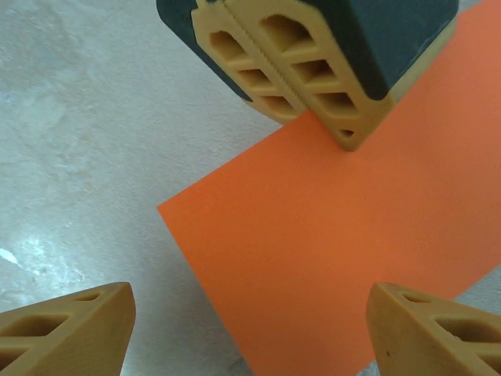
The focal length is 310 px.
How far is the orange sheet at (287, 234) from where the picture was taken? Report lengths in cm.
about 9.7cm

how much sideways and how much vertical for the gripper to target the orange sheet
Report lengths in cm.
right 1.1cm / up 1.5cm

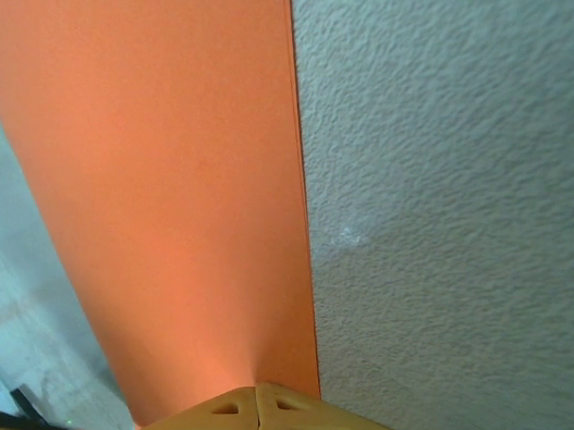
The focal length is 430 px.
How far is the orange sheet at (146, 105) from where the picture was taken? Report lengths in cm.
about 7.2cm

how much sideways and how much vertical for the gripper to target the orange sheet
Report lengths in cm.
left 2.0cm / up 6.2cm

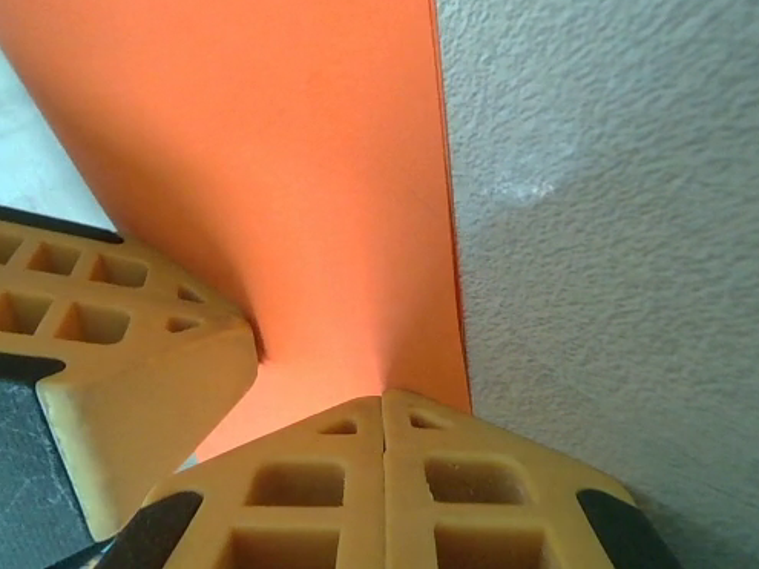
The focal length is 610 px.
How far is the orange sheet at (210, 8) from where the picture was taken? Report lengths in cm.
about 7.6cm

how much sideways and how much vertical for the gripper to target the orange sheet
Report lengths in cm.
left 2.3cm / up 6.0cm

